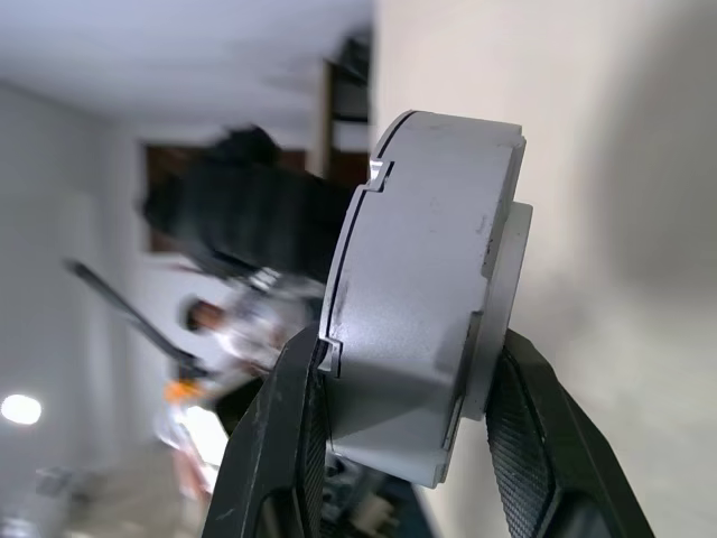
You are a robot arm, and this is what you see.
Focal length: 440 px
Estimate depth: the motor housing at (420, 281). 7.4 centimeters.
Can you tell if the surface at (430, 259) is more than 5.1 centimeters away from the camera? Yes.
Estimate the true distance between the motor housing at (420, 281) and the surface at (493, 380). 2.3 centimeters.
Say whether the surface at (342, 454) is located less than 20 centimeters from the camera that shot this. Yes.
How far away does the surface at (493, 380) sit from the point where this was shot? 7.8 centimeters.
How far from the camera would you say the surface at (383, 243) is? 7.6 centimeters.
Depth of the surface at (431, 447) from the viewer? 7.8 centimeters.
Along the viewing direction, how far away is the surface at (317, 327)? 8.7 centimeters.
